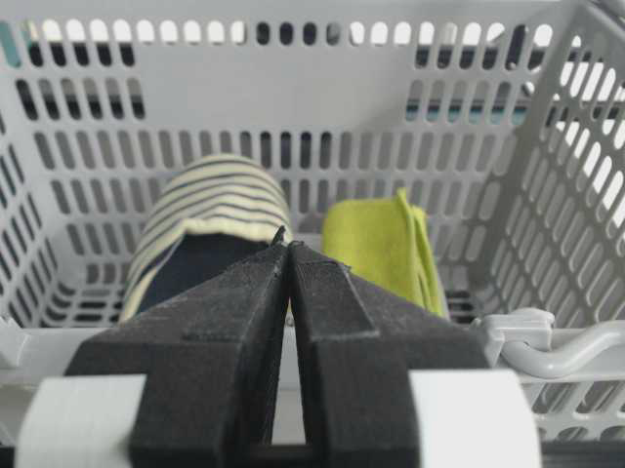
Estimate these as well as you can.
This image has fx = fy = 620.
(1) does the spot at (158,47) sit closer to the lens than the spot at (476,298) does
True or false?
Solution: True.
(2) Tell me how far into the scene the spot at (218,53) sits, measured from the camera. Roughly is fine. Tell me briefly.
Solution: The camera is 437 millimeters from the spot at (218,53).
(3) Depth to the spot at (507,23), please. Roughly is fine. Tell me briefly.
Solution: Looks like 422 millimeters.
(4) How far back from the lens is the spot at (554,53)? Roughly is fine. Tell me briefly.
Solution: Roughly 440 millimeters.
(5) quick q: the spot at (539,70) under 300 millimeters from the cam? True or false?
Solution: False.
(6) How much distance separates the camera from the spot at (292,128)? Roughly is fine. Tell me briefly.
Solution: Approximately 481 millimeters.
